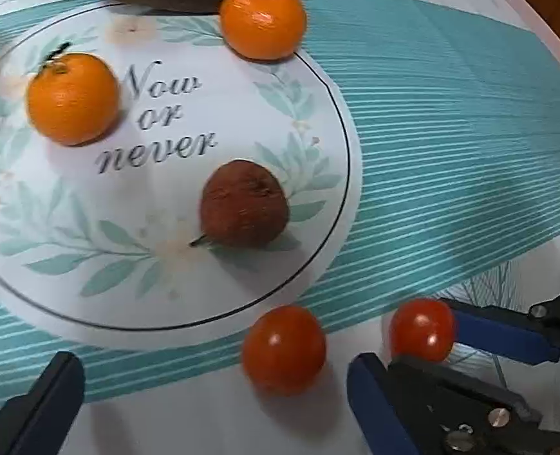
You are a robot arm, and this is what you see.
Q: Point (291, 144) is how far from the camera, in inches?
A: 7.1 in
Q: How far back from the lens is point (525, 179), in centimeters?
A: 23.0 cm
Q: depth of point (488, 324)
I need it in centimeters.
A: 13.4 cm
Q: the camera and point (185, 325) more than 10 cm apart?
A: Yes
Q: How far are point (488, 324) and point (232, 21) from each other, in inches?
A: 6.9 in
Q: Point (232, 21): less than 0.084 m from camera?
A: No
